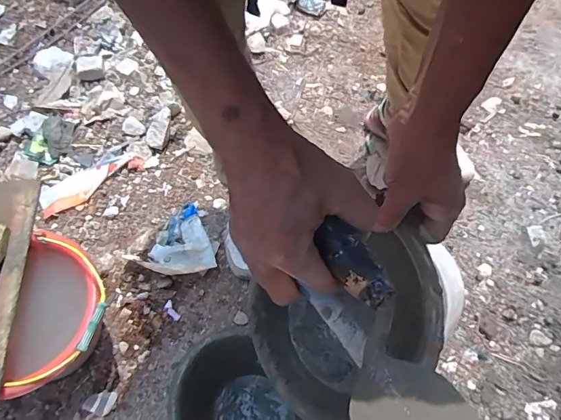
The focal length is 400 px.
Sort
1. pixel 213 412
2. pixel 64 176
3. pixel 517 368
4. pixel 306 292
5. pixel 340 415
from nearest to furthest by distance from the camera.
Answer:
pixel 306 292
pixel 340 415
pixel 213 412
pixel 517 368
pixel 64 176

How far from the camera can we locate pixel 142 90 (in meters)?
1.154

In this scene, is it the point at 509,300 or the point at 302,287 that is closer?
the point at 302,287

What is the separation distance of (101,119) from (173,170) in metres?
0.274

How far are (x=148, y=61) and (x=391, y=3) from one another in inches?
30.87

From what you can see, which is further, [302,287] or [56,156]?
[56,156]

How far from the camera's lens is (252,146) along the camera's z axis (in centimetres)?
26.3

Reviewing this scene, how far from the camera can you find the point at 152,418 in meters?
0.744

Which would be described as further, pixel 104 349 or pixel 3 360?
pixel 104 349

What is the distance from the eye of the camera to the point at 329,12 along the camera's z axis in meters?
1.336

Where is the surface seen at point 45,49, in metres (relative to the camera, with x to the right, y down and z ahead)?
(-0.751, -0.513, 1.220)

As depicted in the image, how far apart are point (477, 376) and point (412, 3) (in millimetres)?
693

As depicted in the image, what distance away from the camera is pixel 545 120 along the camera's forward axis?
1.127 m

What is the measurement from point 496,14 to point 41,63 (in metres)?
1.274

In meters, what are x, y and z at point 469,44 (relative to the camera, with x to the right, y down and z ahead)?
(0.148, -0.130, 0.330)

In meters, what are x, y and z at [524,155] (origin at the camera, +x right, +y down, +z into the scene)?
(0.610, -0.138, 1.069)

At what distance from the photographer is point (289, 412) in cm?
74.9

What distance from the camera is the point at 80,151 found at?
3.437 feet

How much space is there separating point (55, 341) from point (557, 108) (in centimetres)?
133.0

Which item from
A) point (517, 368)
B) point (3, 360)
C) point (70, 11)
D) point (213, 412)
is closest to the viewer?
point (3, 360)

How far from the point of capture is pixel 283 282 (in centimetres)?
29.8

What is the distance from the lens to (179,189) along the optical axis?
3.278 ft

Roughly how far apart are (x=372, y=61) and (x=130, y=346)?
40.52 inches
